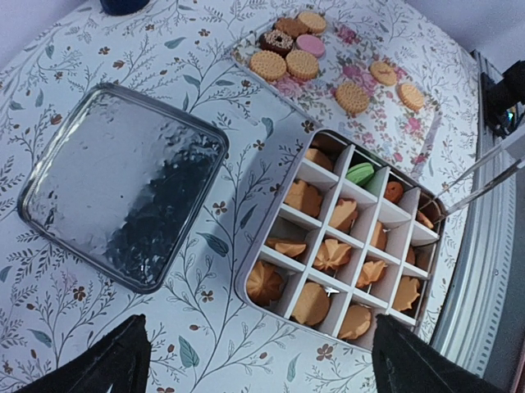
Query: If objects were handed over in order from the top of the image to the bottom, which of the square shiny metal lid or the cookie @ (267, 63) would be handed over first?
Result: the cookie
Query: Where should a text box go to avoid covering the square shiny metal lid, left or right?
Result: right
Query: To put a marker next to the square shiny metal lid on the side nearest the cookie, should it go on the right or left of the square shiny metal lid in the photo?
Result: right
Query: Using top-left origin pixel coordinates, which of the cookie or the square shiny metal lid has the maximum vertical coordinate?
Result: the square shiny metal lid
